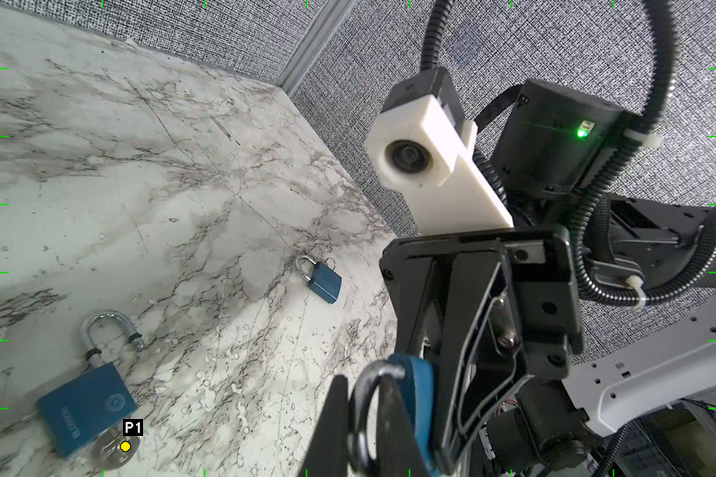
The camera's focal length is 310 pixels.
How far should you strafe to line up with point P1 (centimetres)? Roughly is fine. Left 14 cm.
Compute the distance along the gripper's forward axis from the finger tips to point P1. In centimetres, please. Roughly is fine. 5 cm.
